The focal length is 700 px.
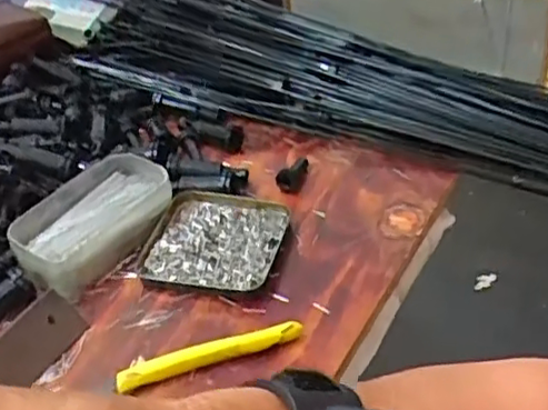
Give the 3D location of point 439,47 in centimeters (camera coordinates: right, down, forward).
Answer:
(15.2, -14.5, 63.3)

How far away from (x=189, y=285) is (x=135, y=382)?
3.22 inches

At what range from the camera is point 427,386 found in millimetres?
295

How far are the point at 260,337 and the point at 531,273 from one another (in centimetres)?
114.0

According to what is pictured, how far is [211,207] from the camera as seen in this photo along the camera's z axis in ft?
1.75

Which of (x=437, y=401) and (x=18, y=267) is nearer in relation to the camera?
(x=437, y=401)

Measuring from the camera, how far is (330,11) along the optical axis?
64.5cm

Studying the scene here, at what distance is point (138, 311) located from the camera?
477mm

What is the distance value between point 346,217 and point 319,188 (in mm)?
38

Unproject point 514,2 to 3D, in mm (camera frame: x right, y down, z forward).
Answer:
(212, -179, 607)

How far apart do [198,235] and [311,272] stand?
89mm

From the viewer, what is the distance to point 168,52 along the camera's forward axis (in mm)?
639

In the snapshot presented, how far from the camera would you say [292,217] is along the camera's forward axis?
1.731 feet

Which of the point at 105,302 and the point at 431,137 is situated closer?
the point at 105,302

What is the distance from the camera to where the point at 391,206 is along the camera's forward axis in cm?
53.0

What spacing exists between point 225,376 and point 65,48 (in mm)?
372

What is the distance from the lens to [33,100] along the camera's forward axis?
605mm

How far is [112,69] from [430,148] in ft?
0.97

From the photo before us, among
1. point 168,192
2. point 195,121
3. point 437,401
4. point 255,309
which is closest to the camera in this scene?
point 437,401

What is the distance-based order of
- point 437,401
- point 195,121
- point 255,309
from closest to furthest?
point 437,401 < point 255,309 < point 195,121

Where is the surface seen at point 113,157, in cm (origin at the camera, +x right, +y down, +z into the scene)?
(-12.3, -3.7, 54.0)

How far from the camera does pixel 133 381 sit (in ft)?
1.37
